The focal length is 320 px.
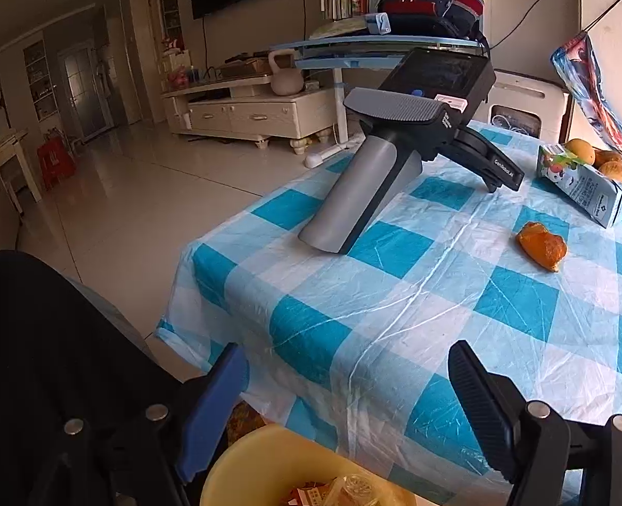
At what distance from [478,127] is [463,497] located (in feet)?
1.739

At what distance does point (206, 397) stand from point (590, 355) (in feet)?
0.692

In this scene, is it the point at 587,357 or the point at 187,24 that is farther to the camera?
the point at 187,24

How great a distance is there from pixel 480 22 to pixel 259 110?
1.189 metres

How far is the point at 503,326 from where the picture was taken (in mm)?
169

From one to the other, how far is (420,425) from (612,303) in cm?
18.0

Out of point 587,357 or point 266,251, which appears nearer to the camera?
point 587,357

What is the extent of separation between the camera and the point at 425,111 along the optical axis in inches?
7.52

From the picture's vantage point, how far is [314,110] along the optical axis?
150.1 centimetres

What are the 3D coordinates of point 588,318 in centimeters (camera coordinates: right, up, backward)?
(19.1, -4.4, -15.4)

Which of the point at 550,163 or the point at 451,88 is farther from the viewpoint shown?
the point at 550,163

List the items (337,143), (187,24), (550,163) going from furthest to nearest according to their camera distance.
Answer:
(187,24) > (337,143) > (550,163)

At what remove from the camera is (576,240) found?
21.9 cm

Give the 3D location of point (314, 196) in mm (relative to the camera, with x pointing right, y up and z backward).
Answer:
(3, 58, -325)

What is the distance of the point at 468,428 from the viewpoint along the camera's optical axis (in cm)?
12.7

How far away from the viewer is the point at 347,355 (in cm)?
17.5

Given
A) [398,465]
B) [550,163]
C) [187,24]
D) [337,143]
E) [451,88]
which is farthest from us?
[187,24]

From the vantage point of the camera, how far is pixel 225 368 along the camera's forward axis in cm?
9.5

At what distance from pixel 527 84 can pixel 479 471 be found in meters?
1.191

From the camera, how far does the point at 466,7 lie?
0.685 meters

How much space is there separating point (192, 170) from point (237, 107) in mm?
450

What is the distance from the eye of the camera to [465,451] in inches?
5.01

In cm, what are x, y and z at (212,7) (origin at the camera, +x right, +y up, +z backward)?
(-81.0, 185.8, -180.0)
